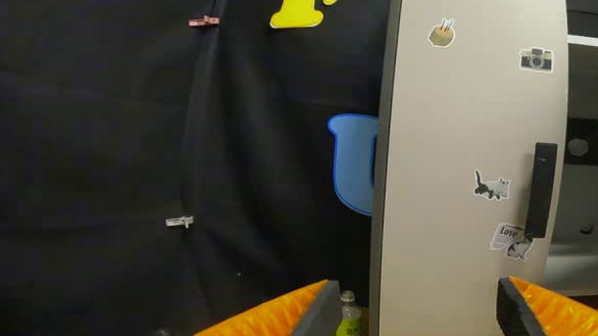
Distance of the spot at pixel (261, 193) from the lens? 1071 millimeters
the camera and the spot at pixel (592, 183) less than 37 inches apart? Yes
